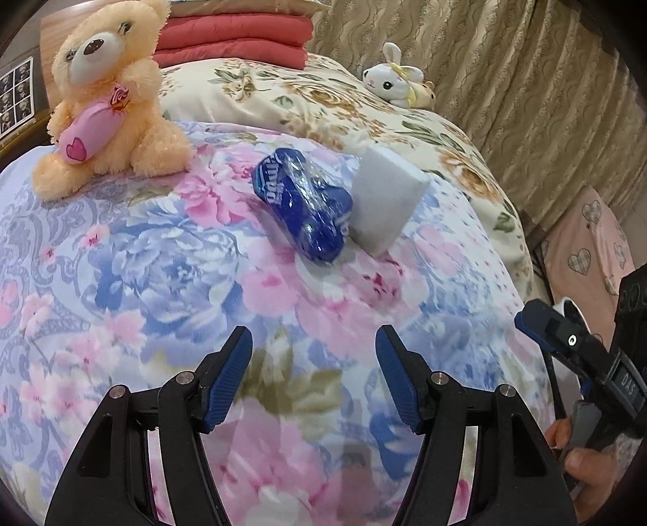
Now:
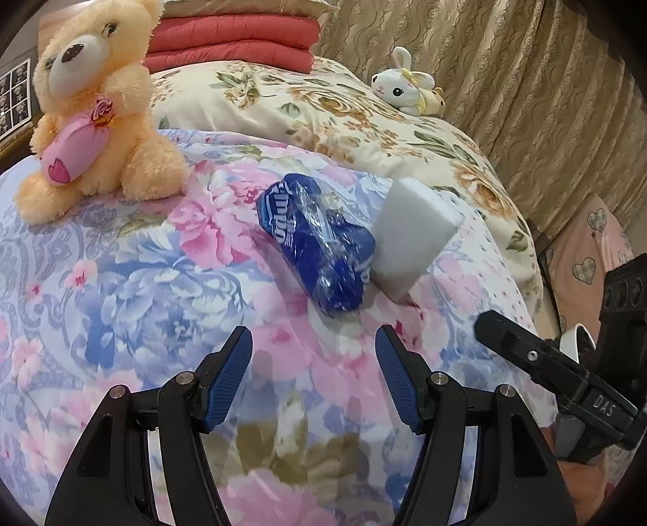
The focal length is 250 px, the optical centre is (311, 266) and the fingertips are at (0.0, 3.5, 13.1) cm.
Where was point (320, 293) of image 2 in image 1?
[303, 238]
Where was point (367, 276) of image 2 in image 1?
[346, 230]
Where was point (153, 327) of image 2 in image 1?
[159, 271]
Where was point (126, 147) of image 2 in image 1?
[137, 130]
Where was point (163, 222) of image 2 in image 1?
[170, 193]
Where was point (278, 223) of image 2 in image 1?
[269, 187]
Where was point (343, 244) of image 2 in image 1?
[324, 200]
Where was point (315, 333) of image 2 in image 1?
[301, 279]
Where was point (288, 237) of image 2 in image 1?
[278, 197]
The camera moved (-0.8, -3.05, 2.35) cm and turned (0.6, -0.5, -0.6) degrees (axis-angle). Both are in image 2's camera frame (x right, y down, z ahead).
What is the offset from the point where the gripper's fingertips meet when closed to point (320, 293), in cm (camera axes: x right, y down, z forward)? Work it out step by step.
Match in image 1: (303, 238)
Lens distortion: small
Corrected for the turn = (303, 238) rotated by (-0.6, 0.5, 0.6) degrees = (305, 241)
Disparity in y = 241 - 293 = -52 px
Pixels from centre = 241 - 266 = -25 px
Depth = (focal length * move down - pixels from centre * move ahead) / disparity = (250 * (-3.05) - (-25) * 2.35) / (-52) = (-762.5 - (-58.75)) / (-52) = -703.75 / (-52) = 13.5 cm
Right of the camera = (x - centre x) * depth / focal length = (320 - 311) * 13.5 / 250 = 0.5 cm
Down from the camera = (y - centre y) * depth / focal length = (293 - 266) * 13.5 / 250 = 1.5 cm
From the fingertips = (right, down, depth) - fingertips = (0.5, 1.5, 13.5) - (0.0, 3.5, 13.1) = (0.5, -2.0, 0.4) cm
Is that point where the fingertips would close? maybe
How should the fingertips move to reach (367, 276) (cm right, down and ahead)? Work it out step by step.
Match in image 1: (346, 230)
Lens distortion: small
Corrected for the turn = (346, 230) rotated by (-0.6, 0.5, 0.6) degrees = (349, 233)
Disparity in y = 233 - 276 = -43 px
Pixels from centre = 233 - 266 = -33 px
Depth = (focal length * move down - pixels from centre * move ahead) / disparity = (250 * (-3.05) - (-33) * 2.35) / (-43) = (-762.5 - (-77.55)) / (-43) = -684.95 / (-43) = 15.9 cm
Right of the camera = (x - centre x) * depth / focal length = (367 - 311) * 15.9 / 250 = 3.6 cm
Down from the camera = (y - centre y) * depth / focal length = (276 - 266) * 15.9 / 250 = 0.6 cm
From the fingertips = (right, down, depth) - fingertips = (3.6, 0.6, 15.9) - (0.0, 3.5, 13.1) = (3.6, -2.9, 2.8) cm
Is that point where the fingertips would close? no
